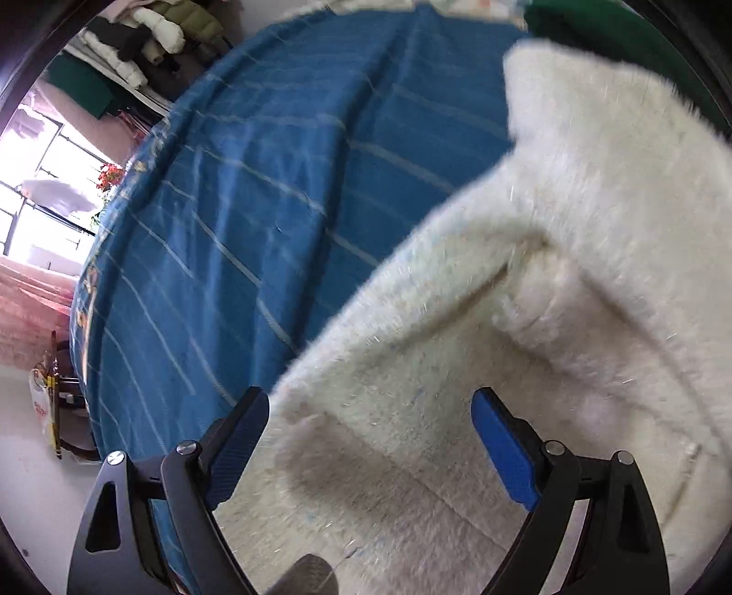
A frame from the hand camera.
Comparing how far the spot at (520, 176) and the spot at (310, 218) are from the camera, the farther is the spot at (310, 218).
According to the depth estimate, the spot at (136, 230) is 25.8 cm from the camera.
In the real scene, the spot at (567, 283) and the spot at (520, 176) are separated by 5.5 cm, point to point.
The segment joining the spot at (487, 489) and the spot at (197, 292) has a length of 21.4 cm.
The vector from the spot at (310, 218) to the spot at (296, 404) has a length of 10.5 cm.
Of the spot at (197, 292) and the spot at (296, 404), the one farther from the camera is the spot at (197, 292).
